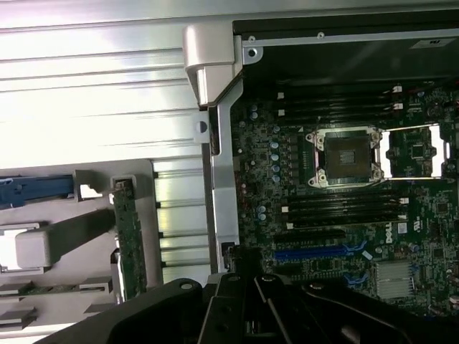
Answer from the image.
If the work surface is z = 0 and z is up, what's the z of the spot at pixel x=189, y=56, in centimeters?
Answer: 16.1
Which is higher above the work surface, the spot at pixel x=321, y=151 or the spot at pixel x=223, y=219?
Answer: spot at pixel x=223, y=219
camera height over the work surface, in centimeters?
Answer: 36.8
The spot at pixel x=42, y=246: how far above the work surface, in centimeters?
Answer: 14.5
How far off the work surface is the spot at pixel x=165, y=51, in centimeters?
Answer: 0.0
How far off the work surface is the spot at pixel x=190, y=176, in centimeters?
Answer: 0.0
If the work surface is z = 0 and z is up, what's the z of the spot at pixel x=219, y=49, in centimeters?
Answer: 16.5
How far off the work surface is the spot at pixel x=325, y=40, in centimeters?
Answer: 16.3
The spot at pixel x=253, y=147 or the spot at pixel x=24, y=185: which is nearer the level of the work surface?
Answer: spot at pixel x=253, y=147
